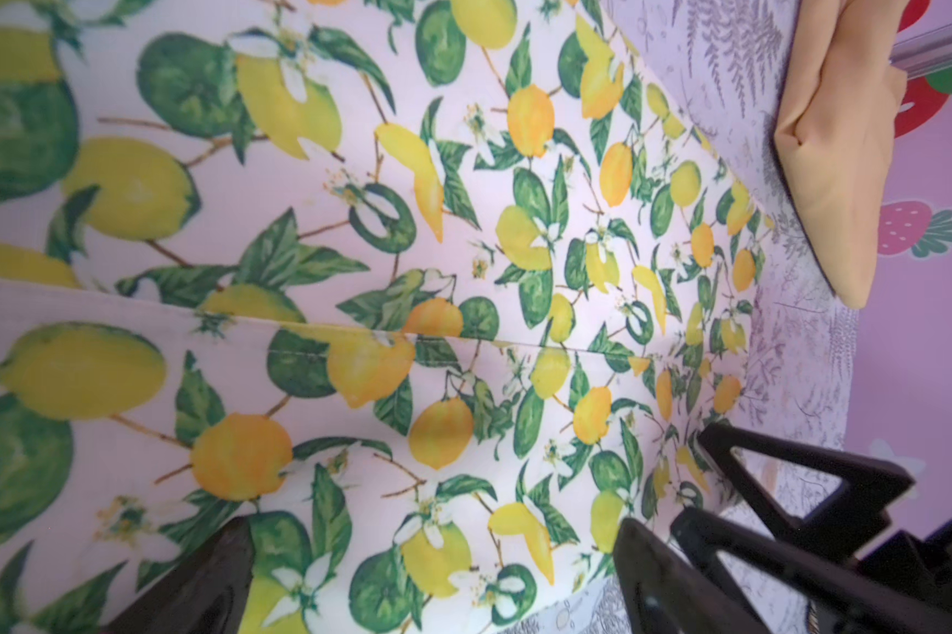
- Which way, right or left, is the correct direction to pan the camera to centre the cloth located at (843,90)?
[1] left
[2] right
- [2]
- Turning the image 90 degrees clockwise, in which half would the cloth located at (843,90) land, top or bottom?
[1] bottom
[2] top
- [1]
